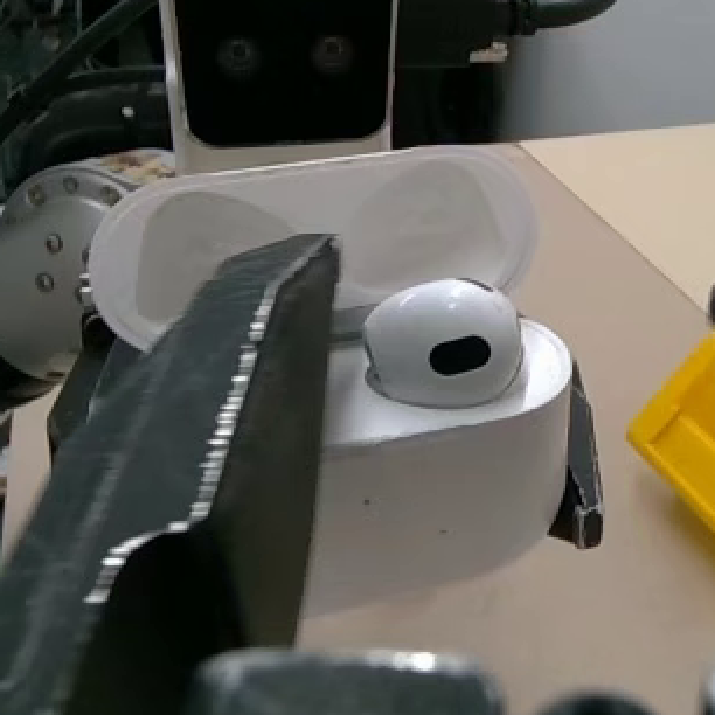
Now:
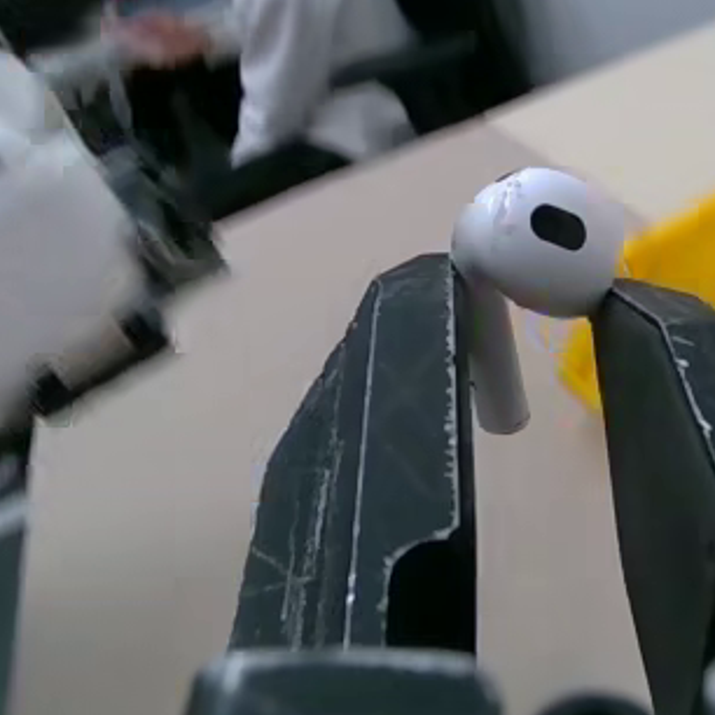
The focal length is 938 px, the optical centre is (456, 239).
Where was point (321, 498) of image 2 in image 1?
on the gripper
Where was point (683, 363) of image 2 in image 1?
on the gripper
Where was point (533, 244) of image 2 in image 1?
moved
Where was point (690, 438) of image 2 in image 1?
on the gripper
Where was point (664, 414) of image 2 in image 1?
on the gripper
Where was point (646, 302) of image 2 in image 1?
on the gripper
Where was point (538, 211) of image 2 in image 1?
moved
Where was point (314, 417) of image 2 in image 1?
on the gripper
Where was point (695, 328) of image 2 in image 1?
on the gripper
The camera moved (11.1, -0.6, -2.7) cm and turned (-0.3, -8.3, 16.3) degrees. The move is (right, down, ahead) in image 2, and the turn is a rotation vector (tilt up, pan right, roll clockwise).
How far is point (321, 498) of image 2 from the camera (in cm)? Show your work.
Same point in image 1: it moves with the camera, so can't triangulate
Estimated depth ≈ 6.1 cm
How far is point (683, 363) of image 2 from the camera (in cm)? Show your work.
Same point in image 1: it moves with the camera, so can't triangulate
Estimated depth ≈ 7.3 cm
